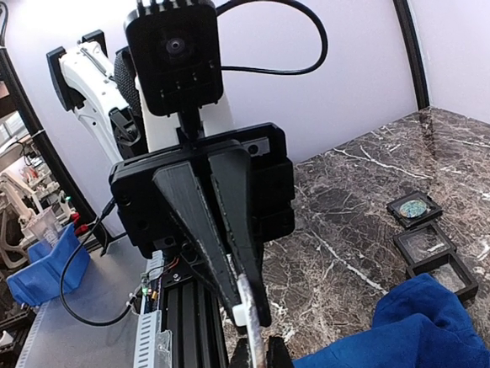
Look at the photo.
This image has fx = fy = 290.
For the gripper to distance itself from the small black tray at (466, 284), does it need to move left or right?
Left

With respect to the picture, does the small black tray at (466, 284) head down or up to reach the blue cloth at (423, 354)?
Down

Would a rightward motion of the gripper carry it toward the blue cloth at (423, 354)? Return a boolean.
True

